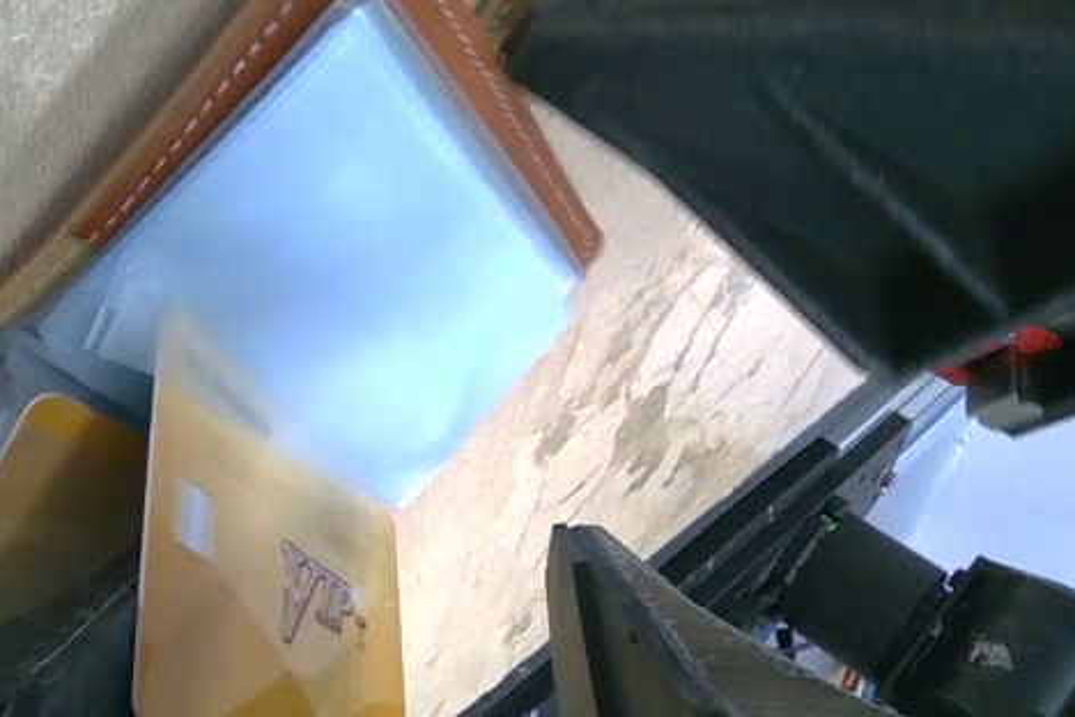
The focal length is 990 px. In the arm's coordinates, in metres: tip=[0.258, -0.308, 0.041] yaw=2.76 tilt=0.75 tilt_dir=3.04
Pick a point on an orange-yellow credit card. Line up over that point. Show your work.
Orange-yellow credit card: pixel (267, 626)
Where the gripper would land: (308, 474)
Error right in the picture ≈ -0.023 m
Error up in the picture ≈ 0.001 m
Picture right, in the arm's axes = (cos(yaw), sin(yaw)) = (cos(2.76), sin(2.76)) = (-0.928, 0.372)
Picture up, in the arm's axes = (-sin(yaw), cos(yaw)) = (-0.372, -0.928)
Move = error right * picture right + error up * picture up = -0.023 * (-0.928, 0.372) + 0.001 * (-0.372, -0.928) = (0.021, -0.009) m
Target = tip + move = (0.258, -0.308) + (0.021, -0.009) = (0.279, -0.317) m
Length of the move = sqrt(0.021^2 + (-0.009)^2) = 0.023 m
Lined up to begin with (within 0.02 m)? 0.023 >= 0.02, so no
